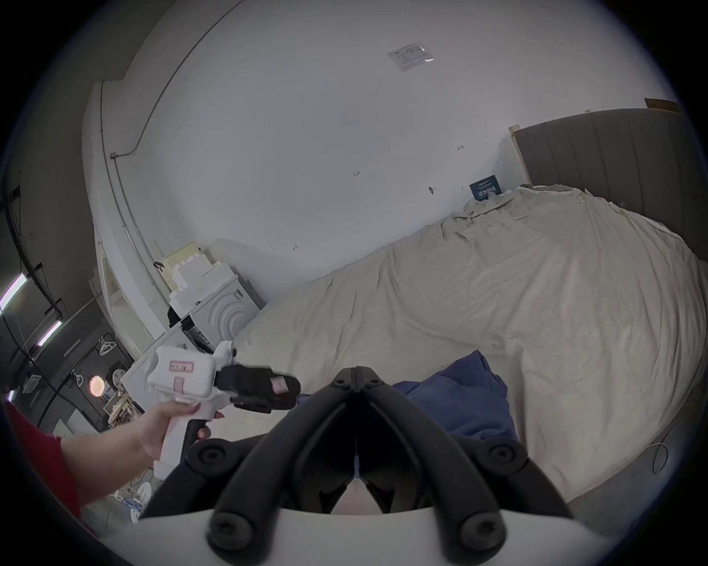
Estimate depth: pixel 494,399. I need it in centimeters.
The camera is 20.4 cm from pixel 494,399.
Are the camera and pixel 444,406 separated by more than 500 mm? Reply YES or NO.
NO
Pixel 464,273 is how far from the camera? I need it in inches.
Approximately 21.0 in.
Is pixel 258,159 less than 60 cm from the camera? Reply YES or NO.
NO
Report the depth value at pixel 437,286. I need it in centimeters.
55.8 cm from the camera.
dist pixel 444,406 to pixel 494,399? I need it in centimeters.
Somewhere around 7.1 cm.
